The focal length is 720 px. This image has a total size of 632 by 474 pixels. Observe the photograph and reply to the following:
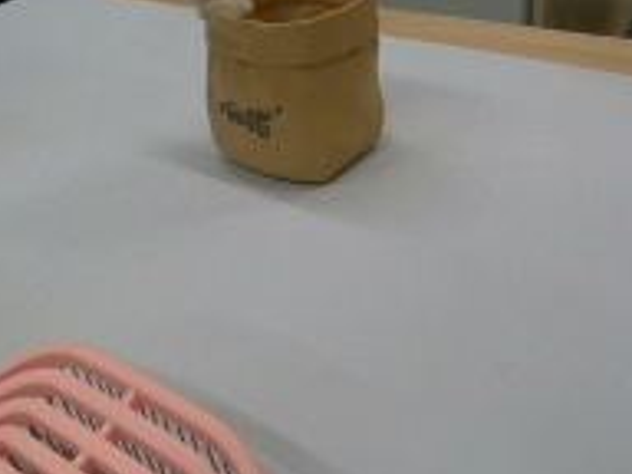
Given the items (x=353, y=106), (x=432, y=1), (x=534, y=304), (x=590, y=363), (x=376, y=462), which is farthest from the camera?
(x=432, y=1)

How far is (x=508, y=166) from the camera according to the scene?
1.069 ft

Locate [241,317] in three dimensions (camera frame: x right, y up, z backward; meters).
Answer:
(-0.027, -0.029, -0.259)

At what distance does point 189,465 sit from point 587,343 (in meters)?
0.135

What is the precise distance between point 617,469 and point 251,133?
0.199m

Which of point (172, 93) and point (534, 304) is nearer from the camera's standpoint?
point (534, 304)

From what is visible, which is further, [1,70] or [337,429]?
[1,70]

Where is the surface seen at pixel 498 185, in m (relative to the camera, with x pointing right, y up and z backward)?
(0.077, 0.022, -0.313)

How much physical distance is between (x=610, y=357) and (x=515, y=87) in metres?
0.200

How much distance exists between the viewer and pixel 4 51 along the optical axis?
1.797ft

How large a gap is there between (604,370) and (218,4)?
20.5 centimetres

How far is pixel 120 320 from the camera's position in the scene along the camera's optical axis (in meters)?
0.265

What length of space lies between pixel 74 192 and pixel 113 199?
2.6cm

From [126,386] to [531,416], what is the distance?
0.380ft

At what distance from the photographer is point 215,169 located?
1.157ft

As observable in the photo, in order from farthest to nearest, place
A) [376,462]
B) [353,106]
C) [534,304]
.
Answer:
1. [353,106]
2. [534,304]
3. [376,462]

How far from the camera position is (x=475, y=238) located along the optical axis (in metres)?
0.284

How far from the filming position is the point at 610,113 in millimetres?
357

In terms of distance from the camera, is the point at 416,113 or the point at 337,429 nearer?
the point at 337,429

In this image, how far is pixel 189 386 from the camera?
23.3 centimetres

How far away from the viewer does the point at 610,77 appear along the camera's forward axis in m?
0.387

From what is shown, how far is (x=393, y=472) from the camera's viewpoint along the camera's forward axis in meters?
0.200

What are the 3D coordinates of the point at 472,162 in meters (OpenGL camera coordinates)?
(0.070, 0.033, -0.332)
